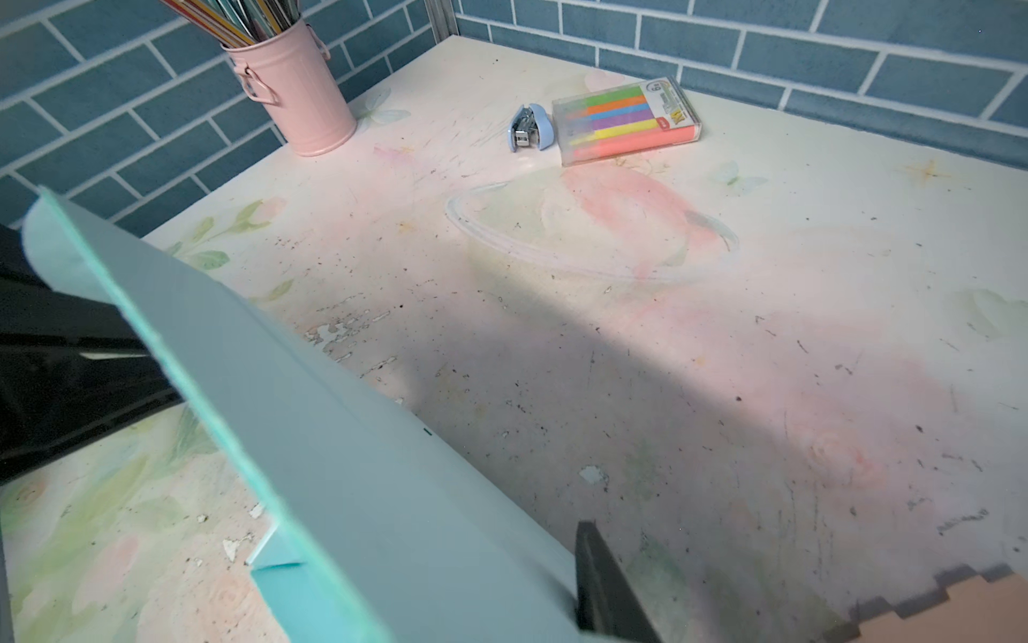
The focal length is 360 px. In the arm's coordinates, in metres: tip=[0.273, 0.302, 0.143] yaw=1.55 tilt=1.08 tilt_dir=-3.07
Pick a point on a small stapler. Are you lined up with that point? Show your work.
Small stapler: at (530, 130)
Going straight down, the gripper lands at: (558, 576)
Error right in the picture ~ -0.003 m
Error up in the picture ~ 0.389 m
Picture right, in the arm's axes = (cos(yaw), sin(yaw)) = (cos(1.55), sin(1.55)) = (0.021, 1.000)
Picture up, in the arm's axes = (-sin(yaw), cos(yaw)) = (-1.000, 0.021)
Move = error right * picture right + error up * picture up = -0.003 * (0.021, 1.000) + 0.389 * (-1.000, 0.021) = (-0.389, 0.005) m
Target = tip + move = (0.273, 0.302) + (-0.389, 0.005) = (-0.116, 0.307) m
Distance to move = sqrt((-0.389)**2 + 0.005**2) = 0.389 m
Lined up (within 0.02 m)? 0.389 >= 0.02, so no
